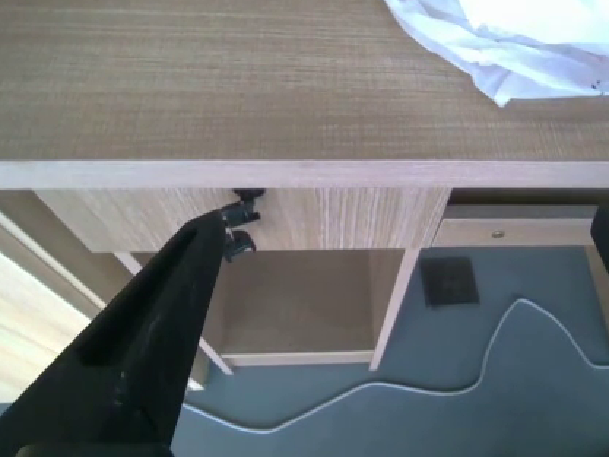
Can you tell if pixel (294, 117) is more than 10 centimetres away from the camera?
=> Yes.
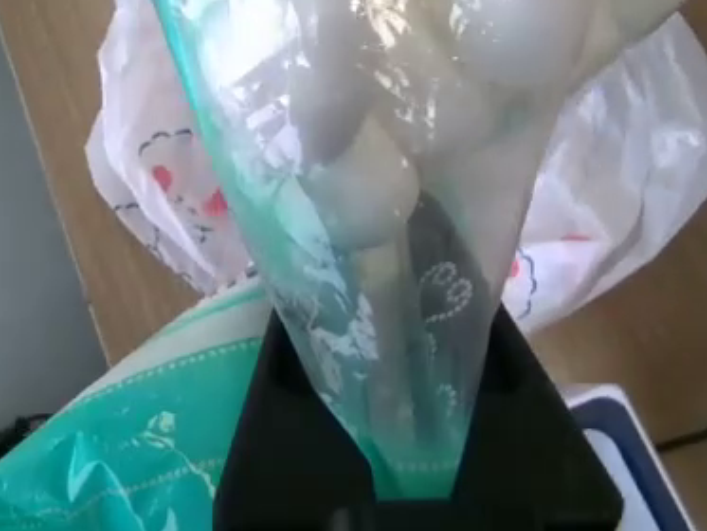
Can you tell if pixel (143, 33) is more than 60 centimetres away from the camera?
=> No.
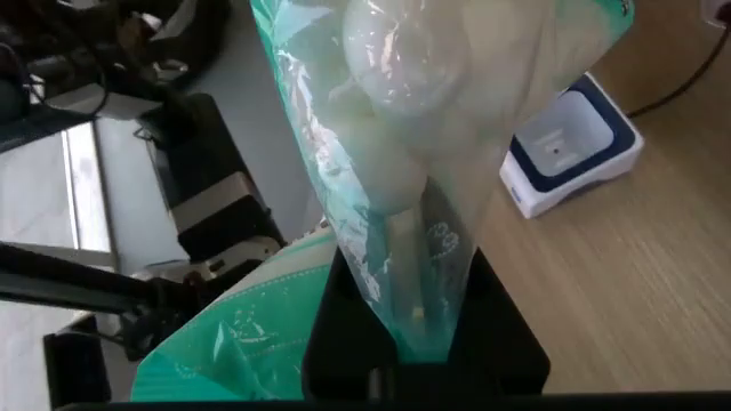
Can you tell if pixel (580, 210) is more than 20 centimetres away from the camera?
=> Yes.
